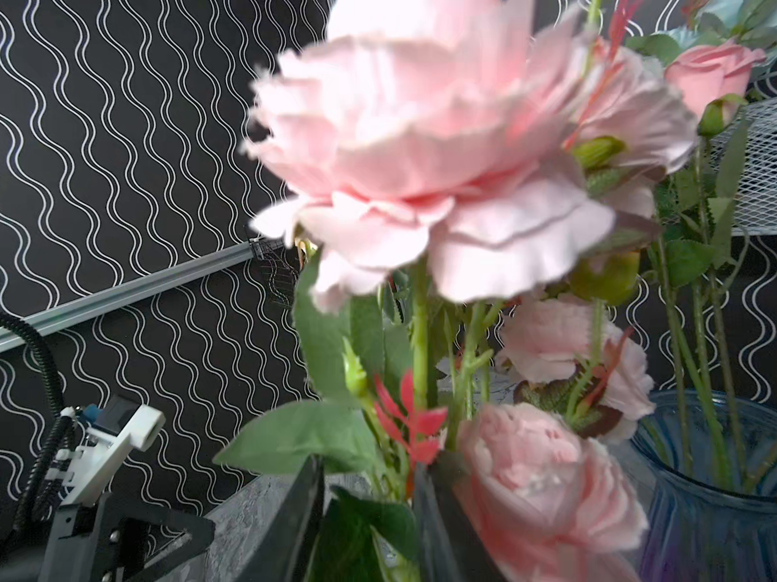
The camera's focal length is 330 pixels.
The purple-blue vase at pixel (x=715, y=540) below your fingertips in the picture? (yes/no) Yes.
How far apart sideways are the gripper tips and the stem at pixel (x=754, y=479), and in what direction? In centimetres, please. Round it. Roughly 26 centimetres right for the stem at pixel (x=754, y=479).
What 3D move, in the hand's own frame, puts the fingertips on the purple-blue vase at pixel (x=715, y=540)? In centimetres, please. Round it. The fingertips will meet the purple-blue vase at pixel (x=715, y=540) after a gripper-frame move of 24 centimetres right, 17 centimetres down and 7 centimetres forward.
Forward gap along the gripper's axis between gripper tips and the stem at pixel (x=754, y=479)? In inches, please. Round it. 3 inches or so.
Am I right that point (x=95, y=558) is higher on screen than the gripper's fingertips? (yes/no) No.
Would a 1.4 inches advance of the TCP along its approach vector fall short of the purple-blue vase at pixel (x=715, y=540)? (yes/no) Yes.
